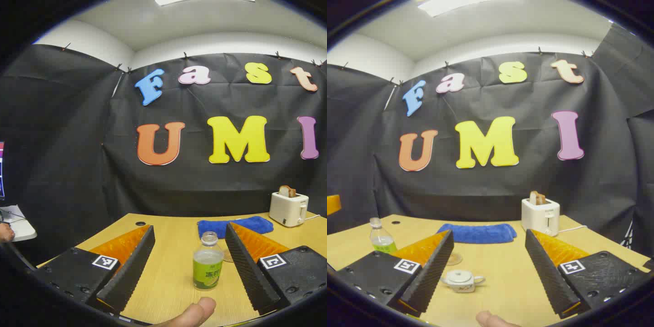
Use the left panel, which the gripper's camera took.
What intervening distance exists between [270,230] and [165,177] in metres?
0.589

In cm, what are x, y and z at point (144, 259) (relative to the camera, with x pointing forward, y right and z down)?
(9.9, -2.2, 9.4)

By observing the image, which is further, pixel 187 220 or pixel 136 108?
pixel 136 108

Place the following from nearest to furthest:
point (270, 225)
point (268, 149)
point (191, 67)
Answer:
point (270, 225), point (268, 149), point (191, 67)

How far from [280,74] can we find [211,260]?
1.124m

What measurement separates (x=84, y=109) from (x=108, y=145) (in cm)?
32.5

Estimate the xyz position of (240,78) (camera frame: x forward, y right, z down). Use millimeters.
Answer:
(636, 431, -595)

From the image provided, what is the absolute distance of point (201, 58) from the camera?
29.44 inches

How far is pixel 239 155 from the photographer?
632 mm

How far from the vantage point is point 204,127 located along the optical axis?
70.5 cm

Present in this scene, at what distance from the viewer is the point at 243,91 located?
63.2cm

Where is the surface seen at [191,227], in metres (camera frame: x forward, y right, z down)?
(0.567, 0.114, 0.323)

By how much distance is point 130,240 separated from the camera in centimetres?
11.2

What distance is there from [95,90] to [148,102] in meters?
0.421

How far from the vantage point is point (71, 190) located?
2.222 ft

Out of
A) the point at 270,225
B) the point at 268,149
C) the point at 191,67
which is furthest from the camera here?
the point at 191,67

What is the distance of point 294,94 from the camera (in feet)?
1.561

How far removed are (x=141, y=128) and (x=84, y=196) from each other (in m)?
0.576

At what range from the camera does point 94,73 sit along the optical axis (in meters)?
0.771

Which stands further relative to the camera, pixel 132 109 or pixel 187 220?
pixel 132 109

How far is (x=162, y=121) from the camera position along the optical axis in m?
0.807

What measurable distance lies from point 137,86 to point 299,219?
4.347 feet

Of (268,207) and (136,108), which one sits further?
(136,108)
